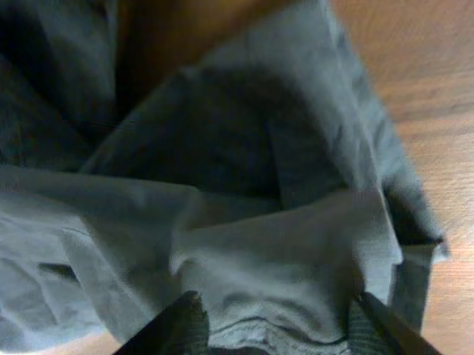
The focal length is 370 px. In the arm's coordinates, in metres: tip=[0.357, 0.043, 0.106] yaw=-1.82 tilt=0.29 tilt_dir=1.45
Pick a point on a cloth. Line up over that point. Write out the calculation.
Cloth: pixel (238, 195)
Going straight down, the gripper lands at: (333, 163)
Gap right in the image ≈ -0.049 m
Gap up in the image ≈ -0.024 m
Image right, in the arm's axes = (cos(yaw), sin(yaw)) = (cos(-1.82), sin(-1.82)) = (-0.247, -0.969)
Image up, in the arm's axes = (-sin(yaw), cos(yaw)) = (0.969, -0.247)
Move = gap right · image right + gap up · image up = -0.049 · (-0.247, -0.969) + (-0.024) · (0.969, -0.247) = (-0.011, 0.053) m
Target = tip + move = (0.357, 0.043) + (-0.011, 0.053) = (0.346, 0.096) m
Distance to move = √((-0.011)² + 0.053²) = 0.054 m
Lined up before the move (within 0.02 m)? 0.054 ≥ 0.02, so no
